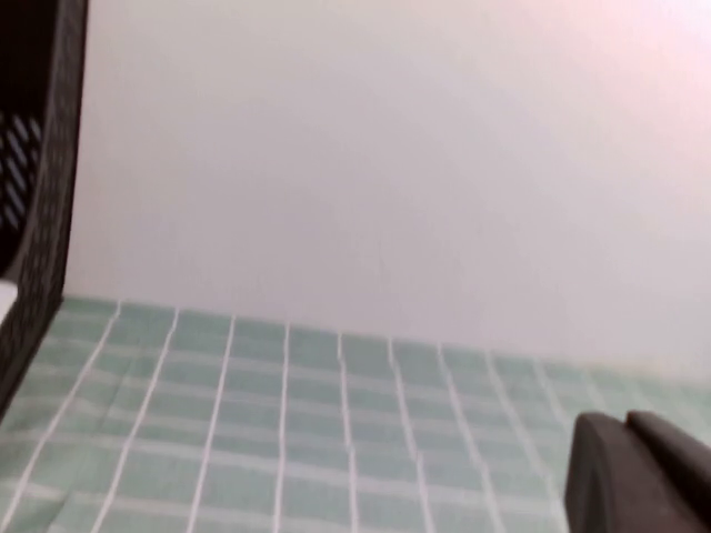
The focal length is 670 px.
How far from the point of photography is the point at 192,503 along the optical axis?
0.30 metres

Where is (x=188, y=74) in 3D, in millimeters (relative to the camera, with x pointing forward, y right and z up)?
(429, -100, 127)

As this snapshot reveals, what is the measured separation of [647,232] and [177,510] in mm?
374

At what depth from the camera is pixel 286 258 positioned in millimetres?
471

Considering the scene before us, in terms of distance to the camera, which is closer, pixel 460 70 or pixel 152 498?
pixel 152 498

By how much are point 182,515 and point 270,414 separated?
83 mm

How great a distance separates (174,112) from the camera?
43.9 centimetres

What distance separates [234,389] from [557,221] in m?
0.26

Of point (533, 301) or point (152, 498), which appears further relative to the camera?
point (533, 301)

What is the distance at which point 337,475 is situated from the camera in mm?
339

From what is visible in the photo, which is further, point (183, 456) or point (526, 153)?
point (526, 153)

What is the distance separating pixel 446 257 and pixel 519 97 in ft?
0.39

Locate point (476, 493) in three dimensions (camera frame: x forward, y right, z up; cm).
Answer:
(35.2, 6.8, -11.5)

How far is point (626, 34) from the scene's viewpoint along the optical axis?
1.415 ft

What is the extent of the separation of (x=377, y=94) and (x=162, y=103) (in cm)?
13.9

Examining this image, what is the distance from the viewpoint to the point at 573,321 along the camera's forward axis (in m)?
0.51

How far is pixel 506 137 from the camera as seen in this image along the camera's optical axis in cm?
45.2

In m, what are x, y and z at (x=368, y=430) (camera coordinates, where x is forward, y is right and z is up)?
(0.375, 0.012, -0.087)

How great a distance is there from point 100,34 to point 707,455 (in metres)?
0.42

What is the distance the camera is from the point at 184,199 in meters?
0.46

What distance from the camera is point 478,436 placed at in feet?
1.29
